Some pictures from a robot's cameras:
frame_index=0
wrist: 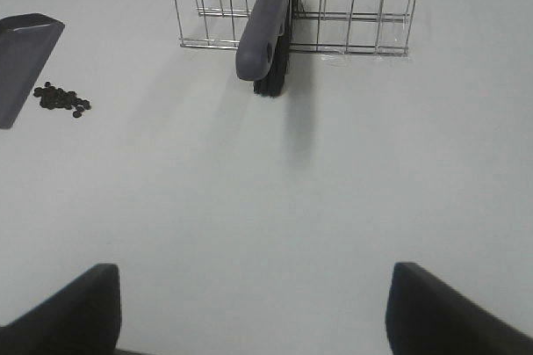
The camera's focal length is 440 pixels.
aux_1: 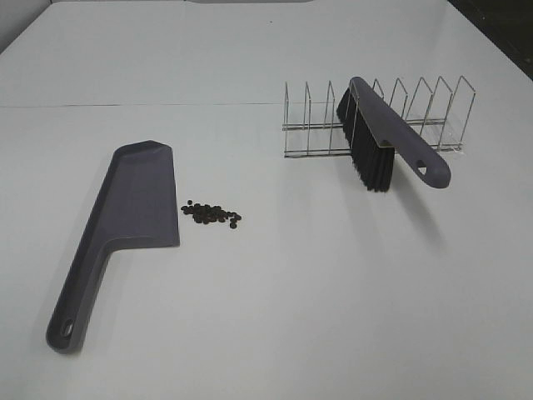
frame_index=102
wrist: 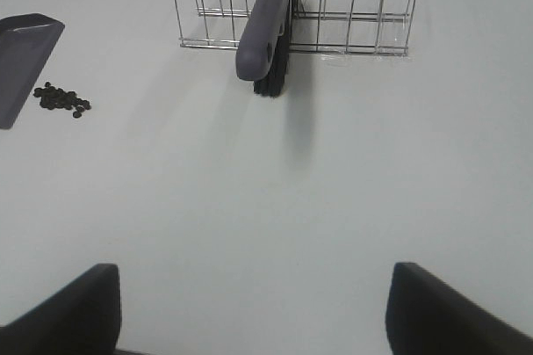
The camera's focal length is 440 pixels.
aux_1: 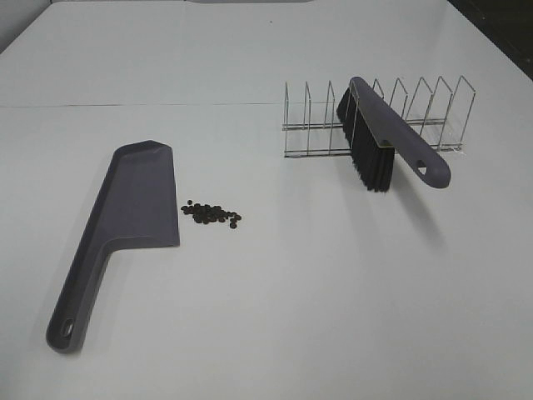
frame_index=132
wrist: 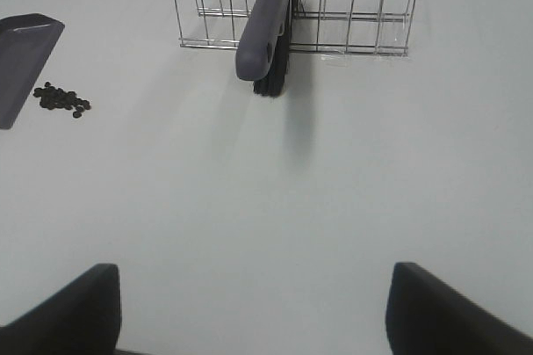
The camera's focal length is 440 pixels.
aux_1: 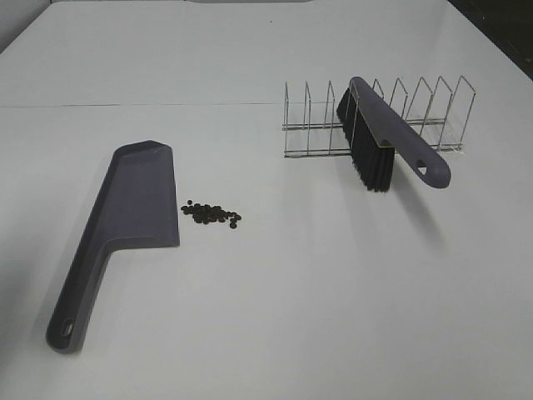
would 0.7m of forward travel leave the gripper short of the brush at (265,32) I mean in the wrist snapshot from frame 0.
no
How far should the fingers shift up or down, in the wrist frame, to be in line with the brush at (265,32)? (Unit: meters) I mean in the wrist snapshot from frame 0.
up: 0.056m
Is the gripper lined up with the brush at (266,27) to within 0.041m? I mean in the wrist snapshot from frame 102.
no
